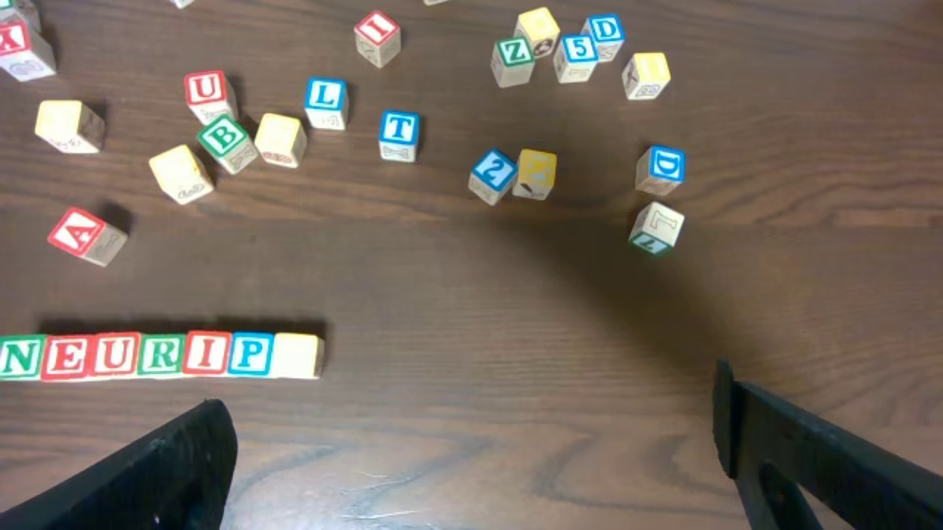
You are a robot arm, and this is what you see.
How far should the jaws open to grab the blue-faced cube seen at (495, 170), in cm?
About 3.4 cm.
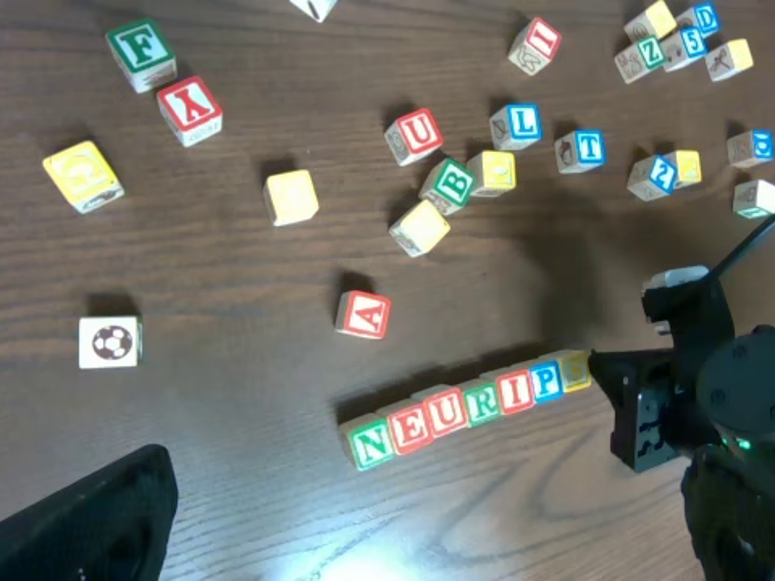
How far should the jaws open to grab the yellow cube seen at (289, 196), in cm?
About 3.3 cm.
